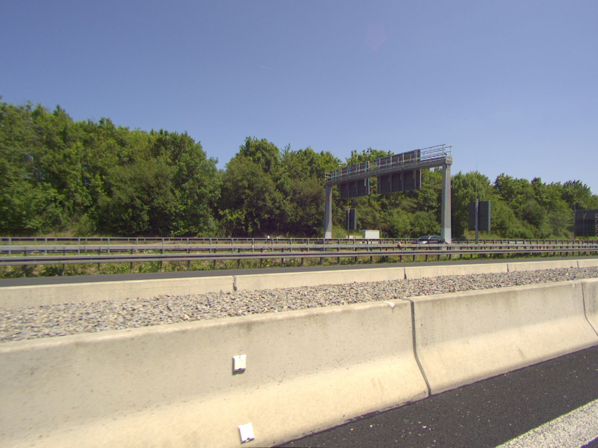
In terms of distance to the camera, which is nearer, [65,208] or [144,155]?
[65,208]

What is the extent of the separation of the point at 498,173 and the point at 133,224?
75.3m

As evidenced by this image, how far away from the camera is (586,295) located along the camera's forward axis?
5.60 m

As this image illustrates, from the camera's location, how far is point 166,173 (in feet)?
121

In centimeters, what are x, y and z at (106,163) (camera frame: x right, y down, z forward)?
(-1967, -593, 3686)

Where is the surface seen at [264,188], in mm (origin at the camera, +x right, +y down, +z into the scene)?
(-4113, -4091, 43933)

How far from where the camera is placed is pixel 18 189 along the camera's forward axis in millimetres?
30881

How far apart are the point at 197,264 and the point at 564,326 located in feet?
54.6

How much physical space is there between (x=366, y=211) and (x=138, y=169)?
30.7m

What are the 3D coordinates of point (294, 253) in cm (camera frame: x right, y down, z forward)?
(-28, 160, 2085)

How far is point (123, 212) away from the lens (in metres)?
34.9

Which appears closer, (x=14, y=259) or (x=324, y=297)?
(x=324, y=297)

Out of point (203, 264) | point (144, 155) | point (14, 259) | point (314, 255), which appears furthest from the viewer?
point (144, 155)

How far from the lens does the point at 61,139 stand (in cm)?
3533

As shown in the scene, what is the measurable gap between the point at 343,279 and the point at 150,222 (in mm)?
34684

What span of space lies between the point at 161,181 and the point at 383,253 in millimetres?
23647

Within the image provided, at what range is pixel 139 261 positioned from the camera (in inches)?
703

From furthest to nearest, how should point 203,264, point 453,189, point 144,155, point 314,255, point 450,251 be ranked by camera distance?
point 453,189 > point 144,155 > point 450,251 > point 314,255 > point 203,264

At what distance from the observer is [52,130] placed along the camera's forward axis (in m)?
34.5

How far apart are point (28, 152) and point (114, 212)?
10.4 meters

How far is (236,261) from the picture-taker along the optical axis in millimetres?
21172

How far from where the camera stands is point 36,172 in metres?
37.4

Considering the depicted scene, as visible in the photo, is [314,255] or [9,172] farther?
[9,172]
